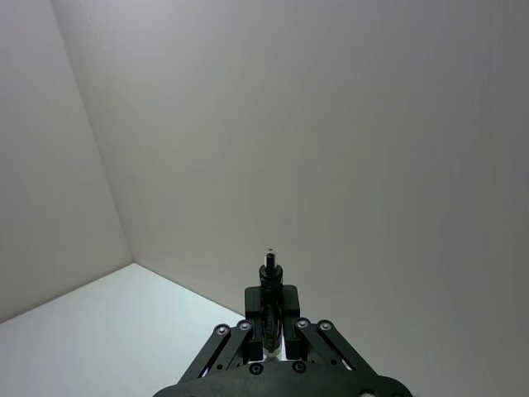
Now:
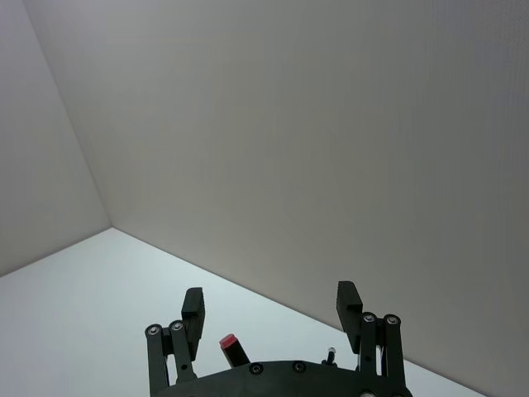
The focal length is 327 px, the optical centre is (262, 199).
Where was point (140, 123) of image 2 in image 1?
[169, 170]
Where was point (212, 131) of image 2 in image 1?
[236, 181]
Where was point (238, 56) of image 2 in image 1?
[262, 123]
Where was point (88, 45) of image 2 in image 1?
[125, 102]
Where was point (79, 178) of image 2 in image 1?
[107, 215]
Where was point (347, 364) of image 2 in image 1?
out of view
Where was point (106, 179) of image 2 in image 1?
[131, 216]
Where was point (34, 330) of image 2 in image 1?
[68, 359]
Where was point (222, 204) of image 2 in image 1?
[244, 244]
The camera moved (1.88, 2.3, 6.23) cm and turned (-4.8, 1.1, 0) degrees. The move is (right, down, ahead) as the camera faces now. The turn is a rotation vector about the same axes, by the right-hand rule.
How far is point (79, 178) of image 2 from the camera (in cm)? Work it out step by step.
Same point in image 1: (107, 215)
Lens distortion: small
Corrected for the turn = (107, 215) rotated by (4.8, -1.1, 0) degrees = (99, 188)
Parallax in x = 99 - 79 = 20 px
Pixels from centre = 99 - 262 = -163 px
Depth = (focal length × move right - pixels from centre × move ahead) / parallax = (327 × 1.88 - (-163) × 6.23) / 20 = (614.76 - (-1015.49)) / 20 = 1630.25 / 20 = 81.5 cm
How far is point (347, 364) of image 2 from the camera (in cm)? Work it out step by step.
Same point in image 1: out of view, so can't triangulate
Estimated depth ≈ 39.0 cm
